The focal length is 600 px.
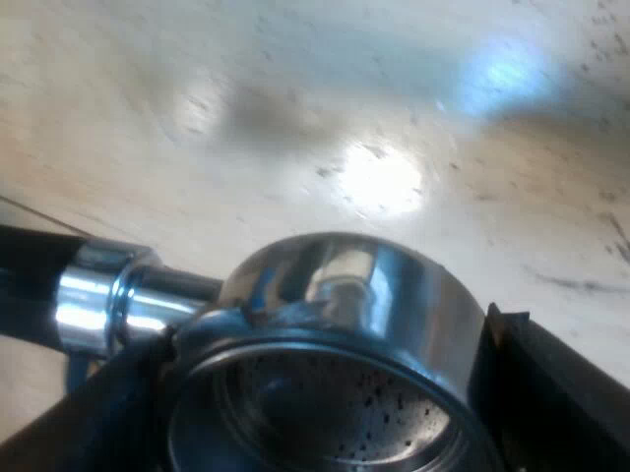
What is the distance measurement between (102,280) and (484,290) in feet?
0.60

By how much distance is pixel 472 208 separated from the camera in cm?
25.8

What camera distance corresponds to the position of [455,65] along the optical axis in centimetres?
24.4

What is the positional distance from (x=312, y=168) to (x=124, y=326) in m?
0.17

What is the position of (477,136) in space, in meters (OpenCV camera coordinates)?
(0.063, -0.046, 0.248)

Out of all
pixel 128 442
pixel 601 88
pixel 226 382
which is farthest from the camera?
pixel 601 88

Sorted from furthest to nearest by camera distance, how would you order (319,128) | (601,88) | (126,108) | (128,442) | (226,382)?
(126,108) > (319,128) > (601,88) > (226,382) > (128,442)

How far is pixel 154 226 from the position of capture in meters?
0.33

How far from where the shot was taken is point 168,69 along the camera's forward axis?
29.7 cm

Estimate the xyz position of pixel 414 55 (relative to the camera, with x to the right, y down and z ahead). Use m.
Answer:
(0.037, -0.079, 0.249)

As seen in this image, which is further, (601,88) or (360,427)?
(601,88)

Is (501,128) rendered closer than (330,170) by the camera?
Yes

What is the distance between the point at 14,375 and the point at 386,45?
13.30 inches

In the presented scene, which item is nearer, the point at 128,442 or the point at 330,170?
the point at 128,442

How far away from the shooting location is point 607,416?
75 mm

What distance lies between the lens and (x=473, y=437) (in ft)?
0.31

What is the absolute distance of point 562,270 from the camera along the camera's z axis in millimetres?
251

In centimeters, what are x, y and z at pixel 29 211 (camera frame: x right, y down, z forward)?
(-17.7, -2.1, 36.4)

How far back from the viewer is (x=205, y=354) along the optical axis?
93 millimetres

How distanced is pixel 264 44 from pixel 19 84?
156mm

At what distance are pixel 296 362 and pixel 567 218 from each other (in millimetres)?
167

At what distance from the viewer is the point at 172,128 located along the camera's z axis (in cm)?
30.6

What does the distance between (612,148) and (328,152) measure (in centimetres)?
11.7
